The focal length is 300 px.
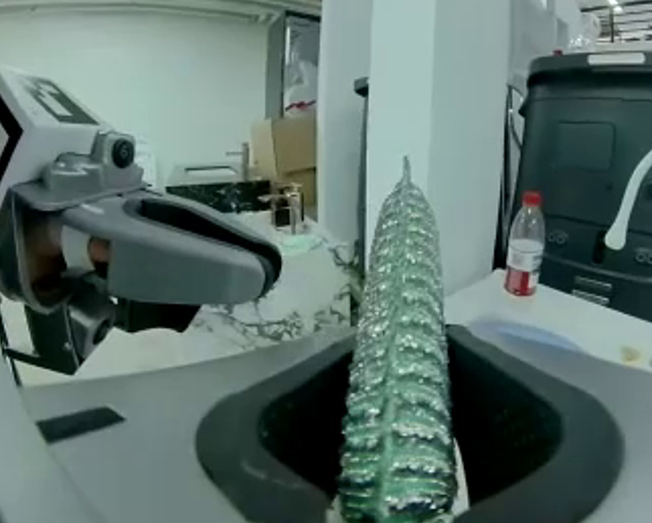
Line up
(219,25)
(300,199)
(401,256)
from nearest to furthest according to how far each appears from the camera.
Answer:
(401,256), (300,199), (219,25)

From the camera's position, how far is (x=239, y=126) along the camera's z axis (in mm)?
3682

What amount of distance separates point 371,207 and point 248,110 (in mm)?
3595

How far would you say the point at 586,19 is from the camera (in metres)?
0.425

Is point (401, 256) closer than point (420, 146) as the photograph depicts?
Yes

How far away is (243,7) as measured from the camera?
9.519 ft

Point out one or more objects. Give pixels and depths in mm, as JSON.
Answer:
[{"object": "scrubber", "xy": [399, 262], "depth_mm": 82}]

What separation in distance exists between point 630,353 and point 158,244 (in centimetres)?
61.1

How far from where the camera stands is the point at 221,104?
3505 mm

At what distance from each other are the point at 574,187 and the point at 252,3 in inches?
156.75

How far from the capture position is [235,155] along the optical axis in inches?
80.51

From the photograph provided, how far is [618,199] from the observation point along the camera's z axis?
19.76 inches

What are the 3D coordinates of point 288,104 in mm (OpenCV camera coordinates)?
(-319, -1115, 2069)

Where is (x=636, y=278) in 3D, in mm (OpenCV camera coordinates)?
(729, 96, 515)

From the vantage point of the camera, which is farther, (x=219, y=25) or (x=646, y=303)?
(x=219, y=25)

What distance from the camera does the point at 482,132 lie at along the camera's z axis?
1.746 ft

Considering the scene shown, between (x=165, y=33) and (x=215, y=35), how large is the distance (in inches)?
24.33

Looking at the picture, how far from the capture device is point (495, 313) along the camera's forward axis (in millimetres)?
531
